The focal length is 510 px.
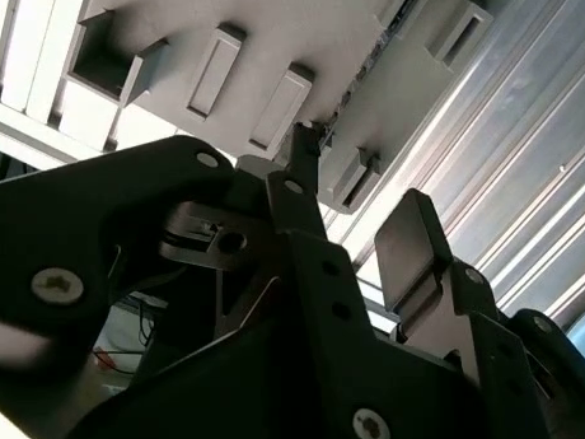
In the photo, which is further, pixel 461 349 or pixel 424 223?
pixel 424 223

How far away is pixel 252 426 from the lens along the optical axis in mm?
67

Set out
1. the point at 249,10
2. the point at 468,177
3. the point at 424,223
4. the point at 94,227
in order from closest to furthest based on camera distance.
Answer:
the point at 94,227
the point at 424,223
the point at 249,10
the point at 468,177

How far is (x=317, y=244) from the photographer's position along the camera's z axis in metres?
0.098

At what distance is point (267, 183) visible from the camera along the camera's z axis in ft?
0.390

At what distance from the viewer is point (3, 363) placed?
67 millimetres

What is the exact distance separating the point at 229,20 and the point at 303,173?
0.202 metres

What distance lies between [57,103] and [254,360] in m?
0.324

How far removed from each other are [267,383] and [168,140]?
0.196 feet

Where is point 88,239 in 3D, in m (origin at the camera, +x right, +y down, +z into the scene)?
(-0.031, 0.003, 0.079)

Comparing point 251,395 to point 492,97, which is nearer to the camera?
point 251,395

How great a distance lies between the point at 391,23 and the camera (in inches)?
10.64

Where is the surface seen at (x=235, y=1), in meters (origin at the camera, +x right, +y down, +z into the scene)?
(-0.032, -0.125, 0.292)

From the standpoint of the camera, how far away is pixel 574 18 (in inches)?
11.13

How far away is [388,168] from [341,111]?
0.055 meters

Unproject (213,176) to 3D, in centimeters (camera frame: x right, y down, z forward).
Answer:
(-1.7, -0.9, 10.8)

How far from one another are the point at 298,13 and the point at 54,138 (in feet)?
0.628

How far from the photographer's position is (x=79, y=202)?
85 millimetres

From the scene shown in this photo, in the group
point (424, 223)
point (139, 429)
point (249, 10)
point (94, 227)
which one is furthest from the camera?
point (249, 10)

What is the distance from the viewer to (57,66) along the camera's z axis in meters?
0.331

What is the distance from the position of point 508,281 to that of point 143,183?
353mm

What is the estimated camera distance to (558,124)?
0.316 metres

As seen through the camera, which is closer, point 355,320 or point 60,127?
point 355,320
